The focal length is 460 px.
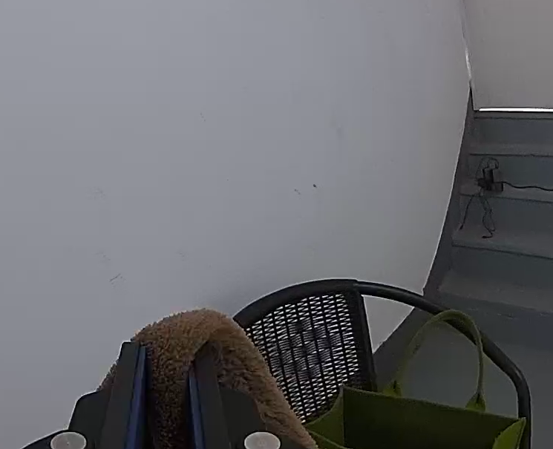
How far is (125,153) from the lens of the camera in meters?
0.609

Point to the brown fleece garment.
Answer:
[195,343]

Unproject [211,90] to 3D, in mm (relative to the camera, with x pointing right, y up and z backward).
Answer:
(-102, 222, -732)

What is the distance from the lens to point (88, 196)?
0.565 metres

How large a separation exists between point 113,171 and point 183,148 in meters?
0.133

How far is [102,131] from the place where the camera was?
0.573 metres

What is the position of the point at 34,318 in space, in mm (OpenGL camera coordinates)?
(-301, -122, -514)

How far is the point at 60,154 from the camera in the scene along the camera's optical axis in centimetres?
52.6

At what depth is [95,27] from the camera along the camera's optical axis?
54.6cm

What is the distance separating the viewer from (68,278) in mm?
551

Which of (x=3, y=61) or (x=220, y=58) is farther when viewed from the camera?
(x=220, y=58)

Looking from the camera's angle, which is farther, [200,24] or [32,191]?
[200,24]

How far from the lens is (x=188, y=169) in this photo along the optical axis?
70.7 centimetres

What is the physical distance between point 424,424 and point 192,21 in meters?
0.709

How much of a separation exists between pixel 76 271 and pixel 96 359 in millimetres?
138

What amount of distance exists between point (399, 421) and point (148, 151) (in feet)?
1.770

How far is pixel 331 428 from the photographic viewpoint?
654mm
